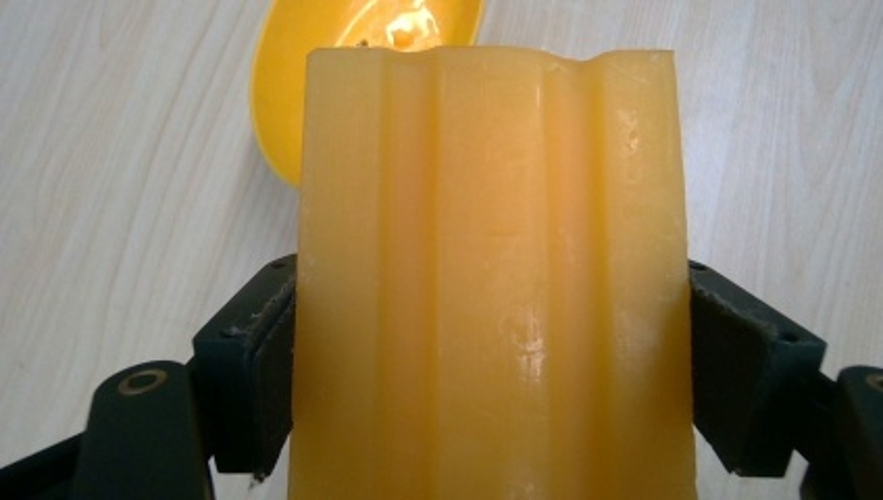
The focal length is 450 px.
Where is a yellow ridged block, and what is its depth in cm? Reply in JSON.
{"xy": [492, 346], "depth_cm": 7.4}
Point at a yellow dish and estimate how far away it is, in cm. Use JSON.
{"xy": [402, 26], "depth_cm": 21.4}
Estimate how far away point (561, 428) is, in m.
0.074
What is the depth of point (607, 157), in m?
0.078
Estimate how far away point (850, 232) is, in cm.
19.3
